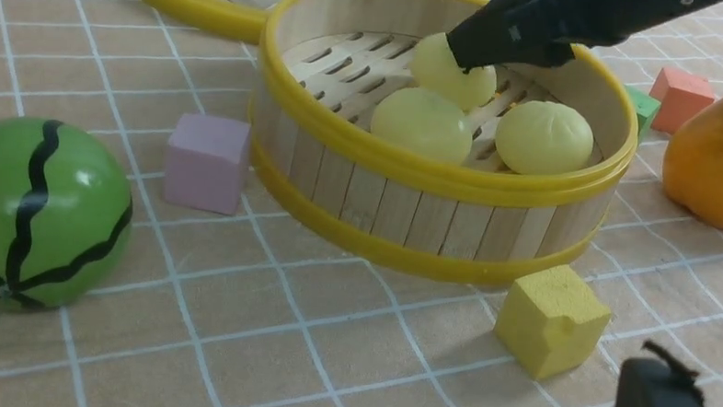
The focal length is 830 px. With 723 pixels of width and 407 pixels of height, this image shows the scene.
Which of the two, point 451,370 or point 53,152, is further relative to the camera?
point 451,370

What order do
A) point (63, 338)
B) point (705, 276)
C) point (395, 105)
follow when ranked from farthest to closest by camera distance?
point (705, 276), point (395, 105), point (63, 338)

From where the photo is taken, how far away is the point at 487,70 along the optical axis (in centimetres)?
49.1

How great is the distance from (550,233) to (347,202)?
10.6 centimetres

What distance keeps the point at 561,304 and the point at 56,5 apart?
1.248ft

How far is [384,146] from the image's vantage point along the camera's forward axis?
39.2 cm

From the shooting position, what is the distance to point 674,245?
1.640 feet

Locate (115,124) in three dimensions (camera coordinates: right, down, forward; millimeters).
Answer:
(-136, -44, 466)

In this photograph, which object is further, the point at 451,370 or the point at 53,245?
the point at 451,370

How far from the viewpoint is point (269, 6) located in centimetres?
57.6

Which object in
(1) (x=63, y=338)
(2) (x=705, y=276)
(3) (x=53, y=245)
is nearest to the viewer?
(3) (x=53, y=245)

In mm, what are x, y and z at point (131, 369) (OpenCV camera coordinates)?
(-93, 67, 340)

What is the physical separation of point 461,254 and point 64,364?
7.55 inches

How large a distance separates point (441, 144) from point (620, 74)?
1.041 ft

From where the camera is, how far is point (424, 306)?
40.8 cm

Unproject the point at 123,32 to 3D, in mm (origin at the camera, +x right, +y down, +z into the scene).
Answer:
(-153, -110, 545)

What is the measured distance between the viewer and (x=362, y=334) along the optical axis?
38.4 cm

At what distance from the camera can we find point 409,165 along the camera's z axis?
1.283 feet

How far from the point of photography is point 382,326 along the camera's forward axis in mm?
391

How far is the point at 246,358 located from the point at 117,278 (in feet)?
0.237

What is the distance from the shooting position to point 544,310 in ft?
1.219

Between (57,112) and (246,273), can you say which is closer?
(246,273)

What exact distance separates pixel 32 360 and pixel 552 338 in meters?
0.220
